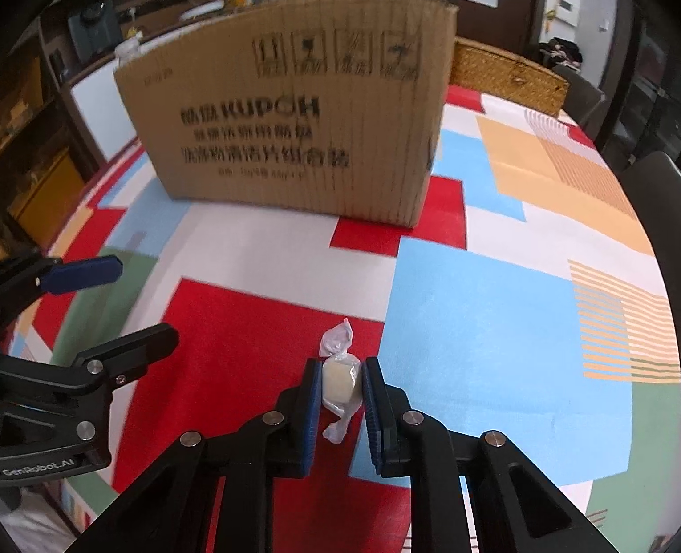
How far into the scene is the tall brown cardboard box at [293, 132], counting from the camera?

5.6 in

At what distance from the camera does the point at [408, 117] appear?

4.6 in

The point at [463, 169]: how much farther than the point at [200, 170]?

1.8 in

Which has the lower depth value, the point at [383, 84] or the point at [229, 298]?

The point at [383, 84]

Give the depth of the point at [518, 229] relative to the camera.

7.5 in

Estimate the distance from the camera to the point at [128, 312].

6.6 in

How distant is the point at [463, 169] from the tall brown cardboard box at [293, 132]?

6.7 in

